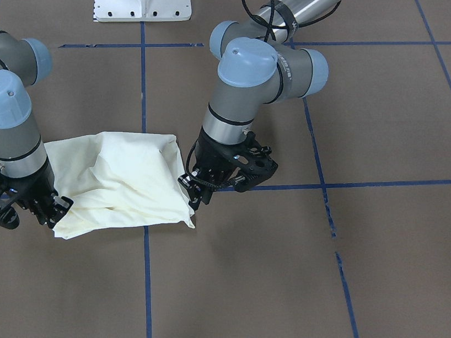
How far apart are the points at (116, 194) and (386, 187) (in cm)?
60.7
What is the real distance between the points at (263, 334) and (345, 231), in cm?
28.0
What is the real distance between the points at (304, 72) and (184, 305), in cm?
49.1
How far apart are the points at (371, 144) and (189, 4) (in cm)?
59.5
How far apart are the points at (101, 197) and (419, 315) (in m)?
0.68
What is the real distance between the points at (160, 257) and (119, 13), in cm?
64.1
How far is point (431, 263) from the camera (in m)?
0.80
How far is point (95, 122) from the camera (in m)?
0.90
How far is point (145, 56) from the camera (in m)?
0.98
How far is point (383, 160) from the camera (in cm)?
89.1
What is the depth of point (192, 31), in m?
1.03
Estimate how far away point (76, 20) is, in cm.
102.0
